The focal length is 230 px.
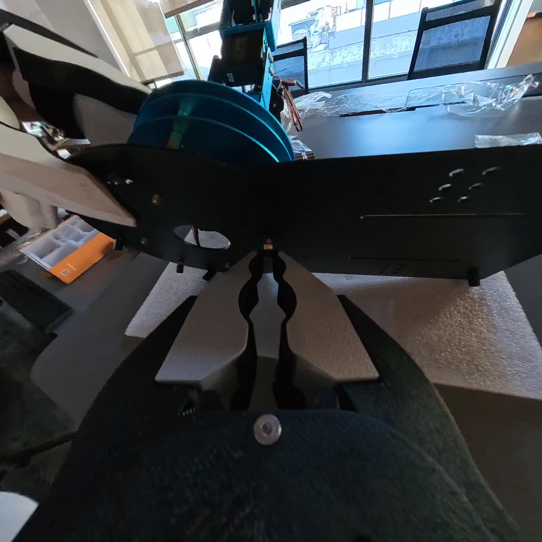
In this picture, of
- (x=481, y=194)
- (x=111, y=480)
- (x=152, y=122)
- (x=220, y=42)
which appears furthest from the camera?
(x=220, y=42)

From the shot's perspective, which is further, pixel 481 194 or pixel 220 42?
pixel 220 42

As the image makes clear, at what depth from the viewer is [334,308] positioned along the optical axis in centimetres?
8.9

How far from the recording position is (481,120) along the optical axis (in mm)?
327

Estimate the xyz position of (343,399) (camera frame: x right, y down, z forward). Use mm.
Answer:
(19, 34, 60)

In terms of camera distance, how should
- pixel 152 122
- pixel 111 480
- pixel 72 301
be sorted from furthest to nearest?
1. pixel 72 301
2. pixel 152 122
3. pixel 111 480

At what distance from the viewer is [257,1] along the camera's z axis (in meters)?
0.23

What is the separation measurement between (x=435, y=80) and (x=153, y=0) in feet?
14.39

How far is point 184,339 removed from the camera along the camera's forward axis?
0.08 meters

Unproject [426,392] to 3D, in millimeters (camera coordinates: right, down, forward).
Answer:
(42, 33, 61)

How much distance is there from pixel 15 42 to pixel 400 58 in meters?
3.69

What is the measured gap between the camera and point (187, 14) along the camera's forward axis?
2.98 m

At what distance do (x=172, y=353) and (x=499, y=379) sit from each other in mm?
181

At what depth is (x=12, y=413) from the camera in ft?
2.83

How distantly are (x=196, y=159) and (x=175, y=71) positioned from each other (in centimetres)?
477.0

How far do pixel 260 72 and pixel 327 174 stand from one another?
0.21m

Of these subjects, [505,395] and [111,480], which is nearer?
[111,480]

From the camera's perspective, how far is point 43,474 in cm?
111.2

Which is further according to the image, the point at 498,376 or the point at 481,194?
the point at 498,376

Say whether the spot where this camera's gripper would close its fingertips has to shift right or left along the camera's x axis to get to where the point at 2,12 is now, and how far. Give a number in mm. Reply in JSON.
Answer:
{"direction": "left", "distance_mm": 149}

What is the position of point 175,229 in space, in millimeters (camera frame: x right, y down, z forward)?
(-73, -32, 175)

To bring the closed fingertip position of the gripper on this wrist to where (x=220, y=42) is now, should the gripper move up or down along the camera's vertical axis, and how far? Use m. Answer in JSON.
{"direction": "up", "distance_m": 3.093}

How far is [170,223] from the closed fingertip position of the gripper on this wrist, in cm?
6.5

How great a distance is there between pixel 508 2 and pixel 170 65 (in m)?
4.00

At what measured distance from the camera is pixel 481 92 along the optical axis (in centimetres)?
37.3

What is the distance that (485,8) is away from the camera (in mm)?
1457

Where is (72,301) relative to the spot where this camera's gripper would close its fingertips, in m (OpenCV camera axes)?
(-0.708, 0.122, 0.660)
